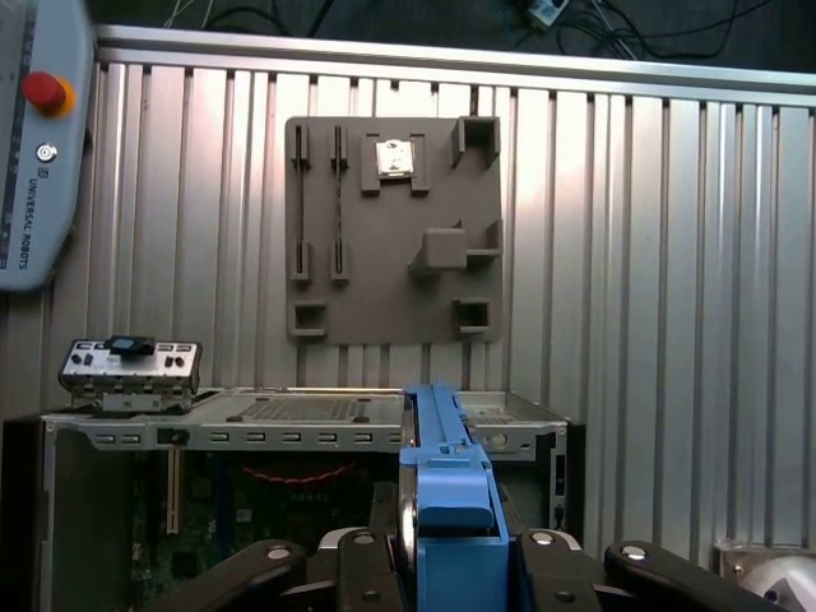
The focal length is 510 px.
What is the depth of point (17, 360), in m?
0.46
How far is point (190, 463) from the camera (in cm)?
45.2
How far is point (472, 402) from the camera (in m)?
0.48
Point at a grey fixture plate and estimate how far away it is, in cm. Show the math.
Location: (389, 230)
Edge pixels: (394, 117), (394, 344)
Apparent size = 344 - 117 = 227 px
Actual size ≈ 21.8 cm
Distance from the camera = focal length * actual size / apparent size = 510 * 21.8 / 227 = 49.0 cm
